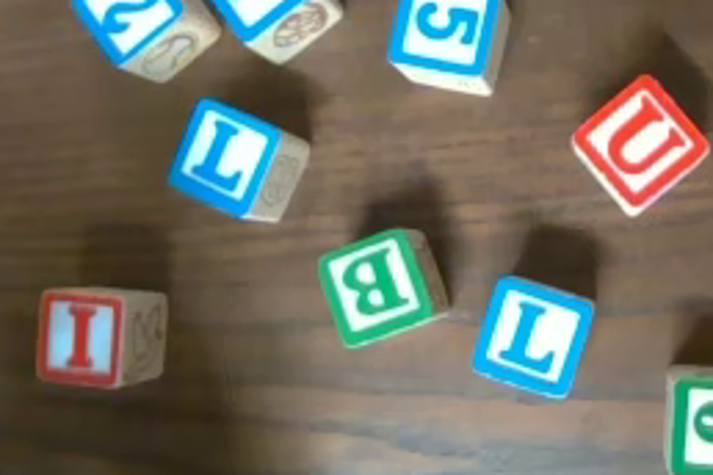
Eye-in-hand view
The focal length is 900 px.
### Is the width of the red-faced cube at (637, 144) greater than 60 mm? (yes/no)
no

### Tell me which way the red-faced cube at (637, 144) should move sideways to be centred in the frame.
left

